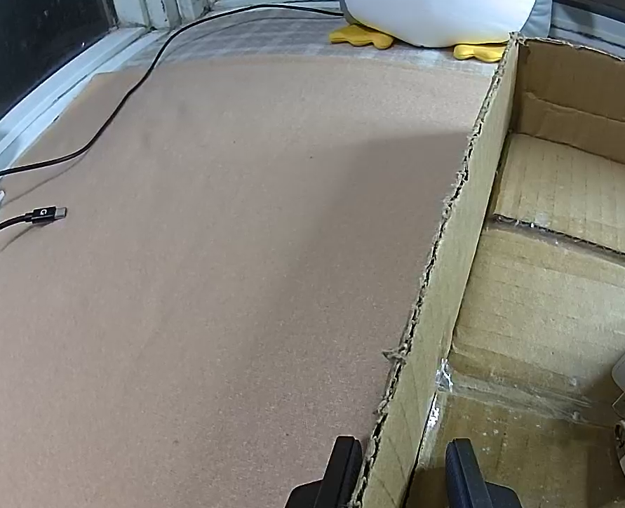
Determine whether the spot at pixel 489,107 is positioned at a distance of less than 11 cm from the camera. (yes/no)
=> no
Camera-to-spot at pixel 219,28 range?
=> 44.4 cm
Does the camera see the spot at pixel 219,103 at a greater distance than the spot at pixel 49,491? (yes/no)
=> yes
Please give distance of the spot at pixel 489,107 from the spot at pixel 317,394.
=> 11.9 cm
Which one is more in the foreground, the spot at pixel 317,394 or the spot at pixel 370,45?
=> the spot at pixel 317,394
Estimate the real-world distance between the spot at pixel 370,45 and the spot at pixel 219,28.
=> 20.5 cm
